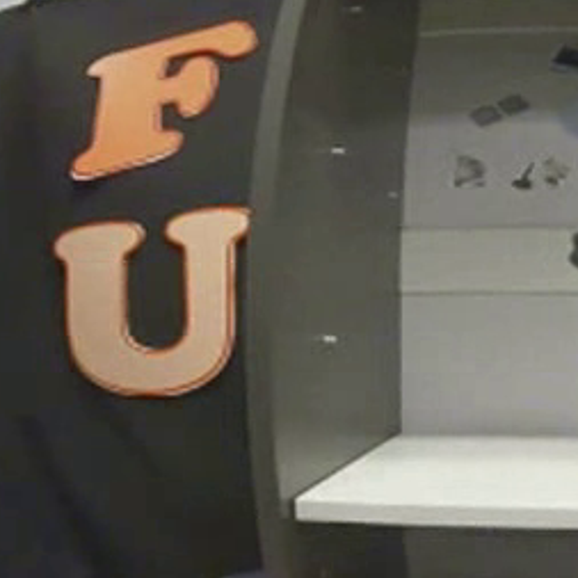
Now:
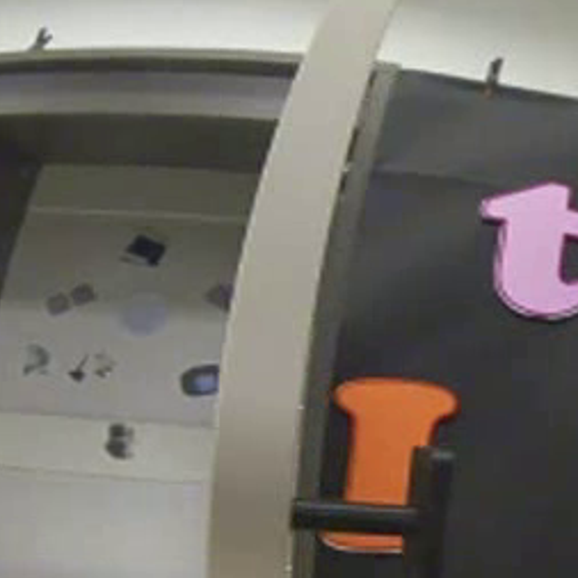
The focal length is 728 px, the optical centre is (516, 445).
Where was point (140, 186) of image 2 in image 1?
[547, 6]
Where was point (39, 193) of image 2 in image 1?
[427, 19]
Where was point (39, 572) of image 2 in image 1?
[493, 408]
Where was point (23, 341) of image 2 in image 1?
[450, 156]
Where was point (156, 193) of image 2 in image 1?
[569, 10]
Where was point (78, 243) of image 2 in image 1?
[492, 59]
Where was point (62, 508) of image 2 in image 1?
[519, 331]
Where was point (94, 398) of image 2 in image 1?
[549, 207]
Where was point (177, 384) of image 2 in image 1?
out of view
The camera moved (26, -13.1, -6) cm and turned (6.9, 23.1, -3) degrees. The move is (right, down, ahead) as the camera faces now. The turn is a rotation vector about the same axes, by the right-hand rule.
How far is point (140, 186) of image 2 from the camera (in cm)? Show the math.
In image 1: (547, 6)
Lens distortion: too large to triangulate
Depth by eye ≈ 79.2 cm
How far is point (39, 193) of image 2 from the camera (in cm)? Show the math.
In image 1: (427, 19)
Lens distortion: too large to triangulate
Depth by eye ≈ 73.0 cm
